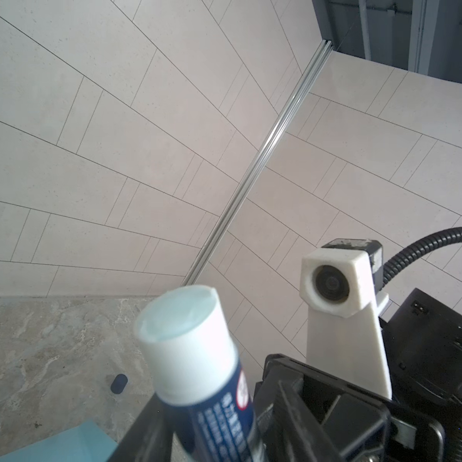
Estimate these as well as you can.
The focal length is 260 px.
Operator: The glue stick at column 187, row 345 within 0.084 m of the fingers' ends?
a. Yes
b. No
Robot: a.
